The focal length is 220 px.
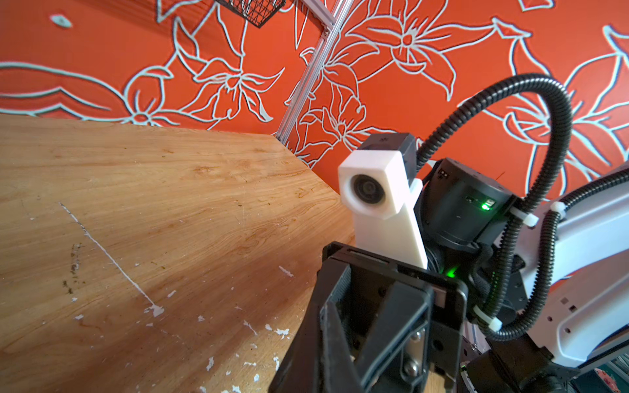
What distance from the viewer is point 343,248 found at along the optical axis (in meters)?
0.173

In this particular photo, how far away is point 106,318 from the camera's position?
0.683ft

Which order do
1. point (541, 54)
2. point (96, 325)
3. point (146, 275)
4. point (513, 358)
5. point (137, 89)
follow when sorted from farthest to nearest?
point (541, 54) → point (137, 89) → point (513, 358) → point (146, 275) → point (96, 325)

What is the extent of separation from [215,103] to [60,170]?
357mm

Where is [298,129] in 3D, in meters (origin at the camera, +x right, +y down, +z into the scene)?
(-0.083, -0.215, 0.853)

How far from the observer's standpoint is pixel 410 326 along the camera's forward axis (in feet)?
0.365

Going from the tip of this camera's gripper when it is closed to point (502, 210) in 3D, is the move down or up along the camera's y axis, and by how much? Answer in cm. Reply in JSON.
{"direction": "up", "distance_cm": 3.6}

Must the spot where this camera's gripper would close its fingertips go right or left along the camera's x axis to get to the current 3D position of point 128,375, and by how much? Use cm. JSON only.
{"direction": "left", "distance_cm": 16.3}

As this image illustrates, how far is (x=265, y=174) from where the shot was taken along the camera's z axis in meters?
0.567

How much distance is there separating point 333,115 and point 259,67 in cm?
27.5

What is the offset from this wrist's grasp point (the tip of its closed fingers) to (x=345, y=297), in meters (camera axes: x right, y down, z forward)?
(0.018, 0.017, 0.054)

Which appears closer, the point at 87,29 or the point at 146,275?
the point at 146,275

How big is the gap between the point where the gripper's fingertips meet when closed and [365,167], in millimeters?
69

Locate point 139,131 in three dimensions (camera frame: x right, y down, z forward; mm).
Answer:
(-355, -105, 433)

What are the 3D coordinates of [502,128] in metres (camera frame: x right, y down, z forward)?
(0.459, -0.141, 0.555)

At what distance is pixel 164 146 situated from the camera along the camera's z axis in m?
0.439

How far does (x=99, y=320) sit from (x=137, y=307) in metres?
0.028

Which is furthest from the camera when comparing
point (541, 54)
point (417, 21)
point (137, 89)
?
point (417, 21)

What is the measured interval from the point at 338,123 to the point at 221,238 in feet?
1.826

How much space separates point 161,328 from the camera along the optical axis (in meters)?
0.223

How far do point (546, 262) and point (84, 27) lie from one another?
2.145 feet

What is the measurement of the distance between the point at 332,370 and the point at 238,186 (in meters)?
0.447

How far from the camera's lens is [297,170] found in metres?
0.689

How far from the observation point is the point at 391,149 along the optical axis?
0.375 feet

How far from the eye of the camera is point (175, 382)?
200mm

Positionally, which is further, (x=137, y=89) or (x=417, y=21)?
(x=417, y=21)
